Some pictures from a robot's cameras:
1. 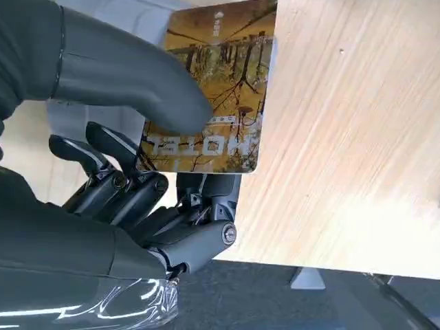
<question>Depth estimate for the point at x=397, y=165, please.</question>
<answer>I'd say 31.9 centimetres.</answer>
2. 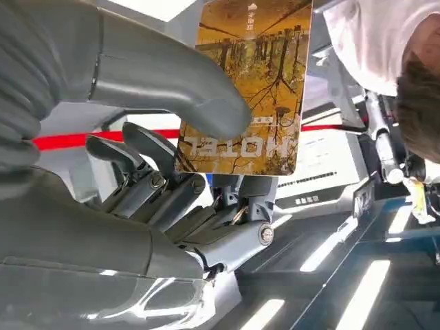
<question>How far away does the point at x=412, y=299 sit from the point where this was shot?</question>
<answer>The depth is 254.1 centimetres.</answer>
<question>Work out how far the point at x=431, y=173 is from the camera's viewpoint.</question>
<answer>Its depth is about 151.4 centimetres.</answer>
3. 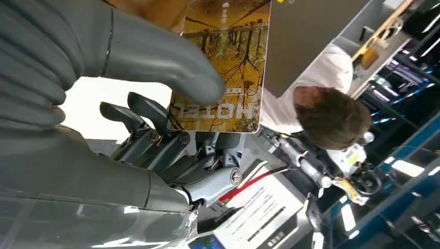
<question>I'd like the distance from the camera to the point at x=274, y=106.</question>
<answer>Its depth is about 96.7 centimetres.</answer>
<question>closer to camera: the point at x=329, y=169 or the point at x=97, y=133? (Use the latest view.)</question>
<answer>The closer one is the point at x=97, y=133.</answer>
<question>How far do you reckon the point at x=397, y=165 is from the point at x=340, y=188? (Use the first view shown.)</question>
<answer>They're about 7.5 centimetres apart.</answer>
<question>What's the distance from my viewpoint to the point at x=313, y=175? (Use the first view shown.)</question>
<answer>Roughly 27.3 centimetres.</answer>
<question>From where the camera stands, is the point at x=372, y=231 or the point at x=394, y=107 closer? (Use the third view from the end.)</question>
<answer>That would be the point at x=394, y=107.</answer>
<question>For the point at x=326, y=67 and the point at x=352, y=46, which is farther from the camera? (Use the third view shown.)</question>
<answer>The point at x=352, y=46 is the more distant one.</answer>
